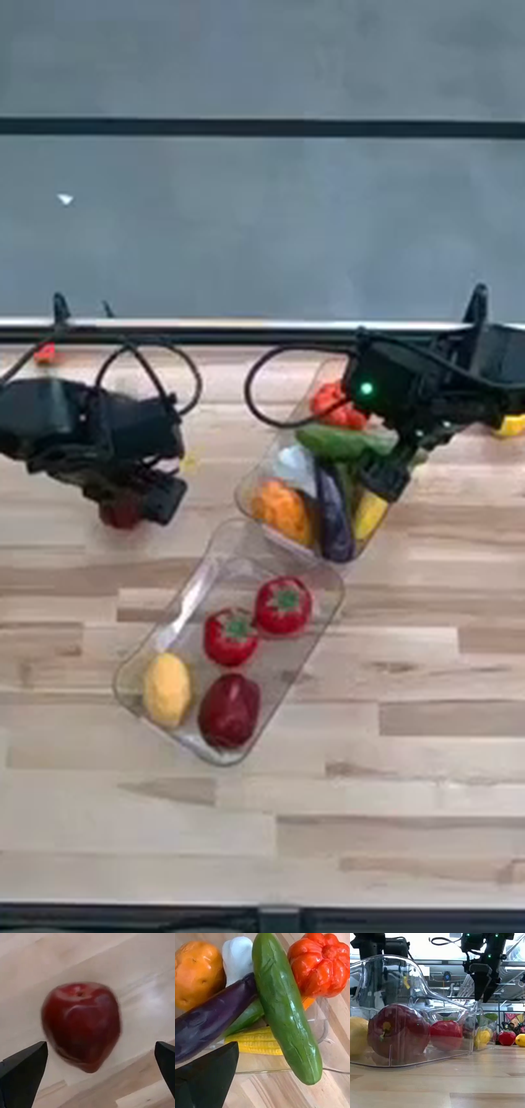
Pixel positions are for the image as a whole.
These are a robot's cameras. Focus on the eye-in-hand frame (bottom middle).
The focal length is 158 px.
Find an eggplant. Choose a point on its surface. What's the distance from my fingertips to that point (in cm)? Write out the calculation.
Where the fingertips would meet: pixel (299, 1048), depth ≈ 10.9 cm
Eggplant: pixel (204, 1025), depth ≈ 16.6 cm
Forward = object depth - fingertip depth = 16.6 - 10.9 = 5.7 cm
Right of the fingertips ≈ -9.5 cm
Down from the fingertips ≈ -1.4 cm
Distance = √(forward² + right² + down²) = √(5.7² + (-9.5)² + (-1.4)²) = 11.2 cm
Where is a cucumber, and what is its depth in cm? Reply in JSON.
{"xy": [286, 1006], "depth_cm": 15.2}
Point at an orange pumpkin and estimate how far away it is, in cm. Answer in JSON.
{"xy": [320, 964], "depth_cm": 17.0}
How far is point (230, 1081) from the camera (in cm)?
9.5
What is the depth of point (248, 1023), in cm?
22.1
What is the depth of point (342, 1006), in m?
0.270
